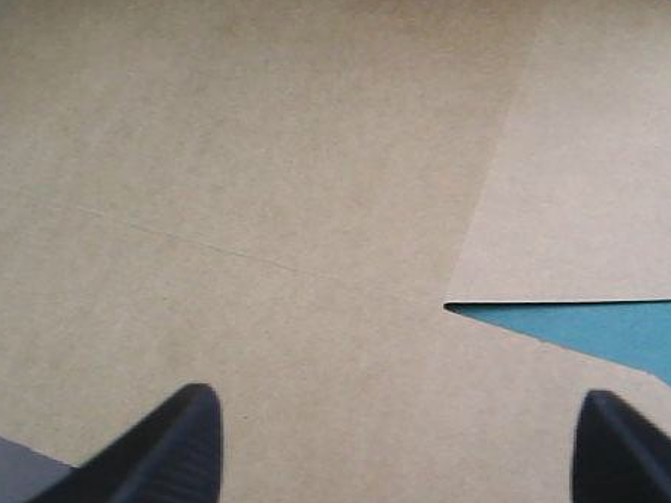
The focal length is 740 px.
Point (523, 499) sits 24.6 centimeters from the camera.
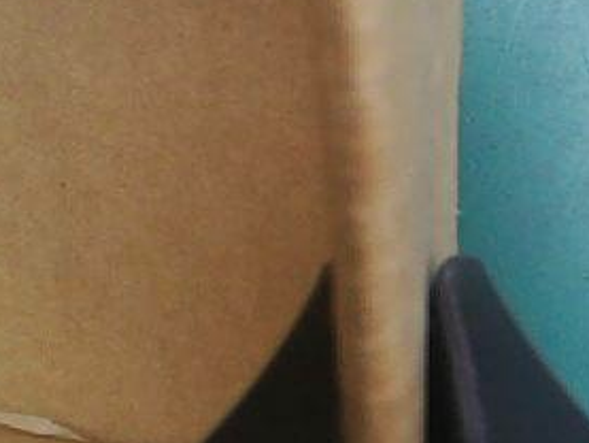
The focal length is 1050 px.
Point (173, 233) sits 20.6 centimeters from the camera.
